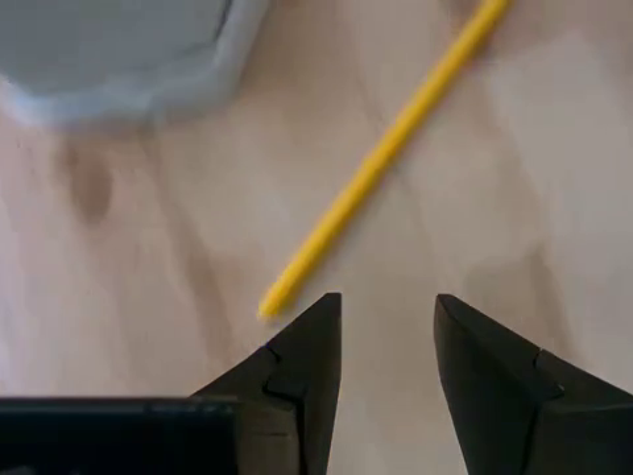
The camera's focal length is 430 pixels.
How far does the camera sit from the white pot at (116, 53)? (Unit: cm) Maybe 13.2 centimetres.
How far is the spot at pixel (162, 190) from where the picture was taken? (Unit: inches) Somewhere near 6.8 inches.
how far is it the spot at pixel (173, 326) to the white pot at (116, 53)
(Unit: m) My estimate is 0.094 metres.
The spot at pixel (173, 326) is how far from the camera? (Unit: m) I'd say 0.165 metres.
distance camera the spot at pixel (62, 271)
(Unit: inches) Maybe 6.9 inches.
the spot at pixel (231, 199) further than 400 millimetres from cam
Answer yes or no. No.
